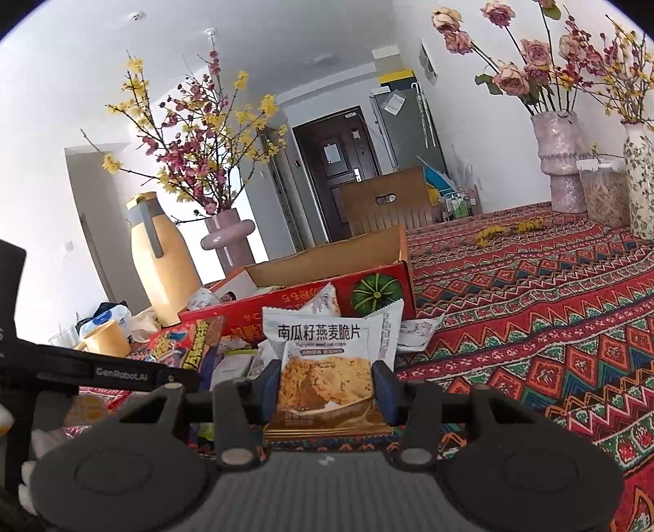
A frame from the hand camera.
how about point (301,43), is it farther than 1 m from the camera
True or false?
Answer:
True
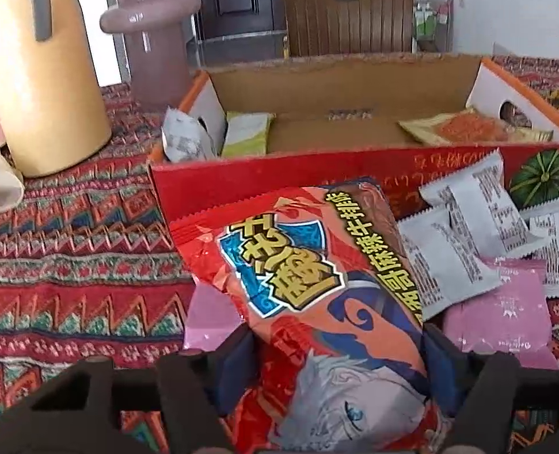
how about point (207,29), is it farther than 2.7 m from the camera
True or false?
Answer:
True
